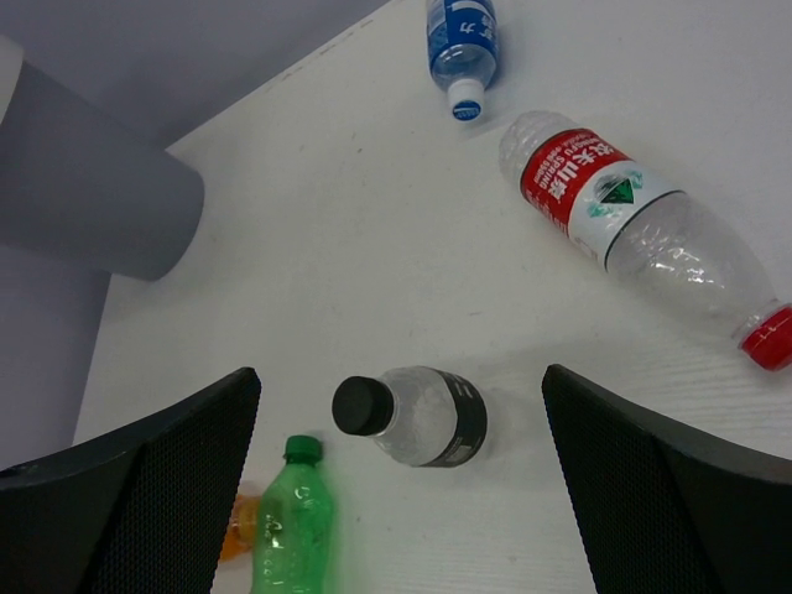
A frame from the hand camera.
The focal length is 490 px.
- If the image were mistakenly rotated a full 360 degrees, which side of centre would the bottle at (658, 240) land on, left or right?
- right
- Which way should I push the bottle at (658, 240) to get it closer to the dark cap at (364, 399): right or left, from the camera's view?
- left
